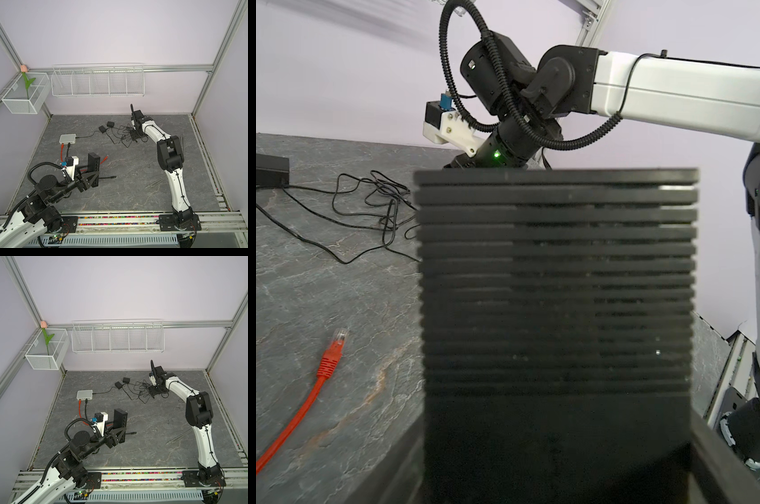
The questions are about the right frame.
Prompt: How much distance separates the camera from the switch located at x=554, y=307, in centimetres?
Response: About 6.6 cm.

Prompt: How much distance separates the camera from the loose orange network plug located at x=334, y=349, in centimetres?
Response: About 31.2 cm.

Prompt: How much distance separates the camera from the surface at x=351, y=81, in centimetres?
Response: About 57.2 cm.

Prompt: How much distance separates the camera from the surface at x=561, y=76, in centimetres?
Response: About 30.5 cm.

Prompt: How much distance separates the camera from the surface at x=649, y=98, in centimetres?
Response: About 28.9 cm.

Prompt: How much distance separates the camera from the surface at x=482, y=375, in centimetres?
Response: About 7.0 cm.

